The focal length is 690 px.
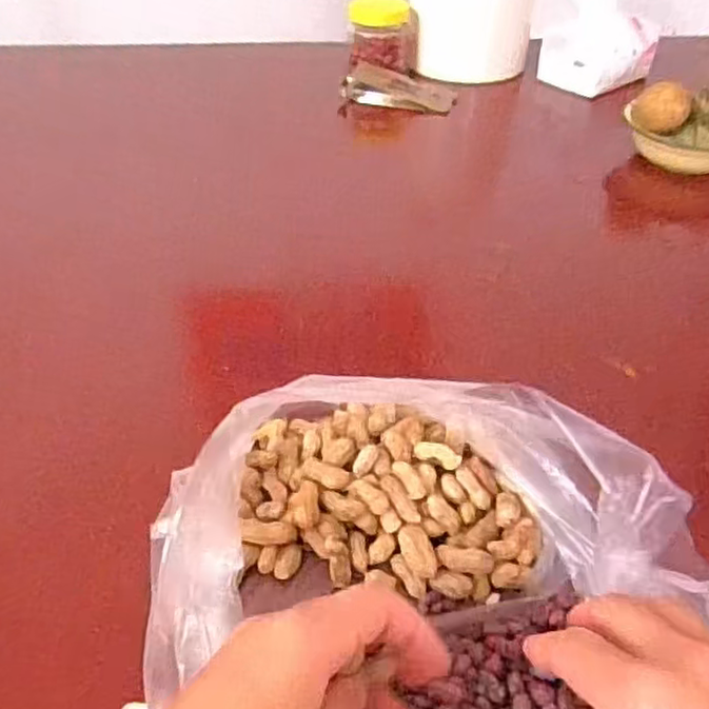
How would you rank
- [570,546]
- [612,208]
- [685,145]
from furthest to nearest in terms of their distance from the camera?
[612,208], [685,145], [570,546]

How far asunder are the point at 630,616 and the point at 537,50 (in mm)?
807

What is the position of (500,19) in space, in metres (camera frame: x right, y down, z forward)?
(0.178, -0.408, 0.847)

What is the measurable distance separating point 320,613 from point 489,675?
10.7 centimetres

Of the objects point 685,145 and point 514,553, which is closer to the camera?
point 514,553

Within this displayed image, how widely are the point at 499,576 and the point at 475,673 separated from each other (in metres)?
0.053

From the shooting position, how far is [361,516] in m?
0.360

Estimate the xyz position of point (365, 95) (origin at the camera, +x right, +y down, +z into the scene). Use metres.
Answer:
(0.013, -0.311, 0.834)

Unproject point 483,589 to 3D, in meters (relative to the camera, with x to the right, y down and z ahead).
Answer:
(0.064, 0.117, 0.344)

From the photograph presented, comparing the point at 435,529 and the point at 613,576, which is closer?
the point at 613,576

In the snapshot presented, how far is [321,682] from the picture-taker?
227 mm

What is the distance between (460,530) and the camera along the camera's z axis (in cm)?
36.4

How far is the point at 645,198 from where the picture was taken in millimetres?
768

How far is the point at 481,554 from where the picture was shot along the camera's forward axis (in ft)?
1.133

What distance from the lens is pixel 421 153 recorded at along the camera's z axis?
939 mm

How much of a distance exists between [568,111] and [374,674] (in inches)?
34.92

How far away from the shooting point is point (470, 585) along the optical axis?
1.132 ft

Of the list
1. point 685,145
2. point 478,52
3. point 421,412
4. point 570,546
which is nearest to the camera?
point 570,546

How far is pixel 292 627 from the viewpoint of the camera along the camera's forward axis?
0.236 metres

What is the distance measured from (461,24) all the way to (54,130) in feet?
1.825

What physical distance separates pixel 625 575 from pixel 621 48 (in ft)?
2.382

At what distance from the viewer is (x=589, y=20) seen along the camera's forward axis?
0.838 metres

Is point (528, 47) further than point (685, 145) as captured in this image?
Yes
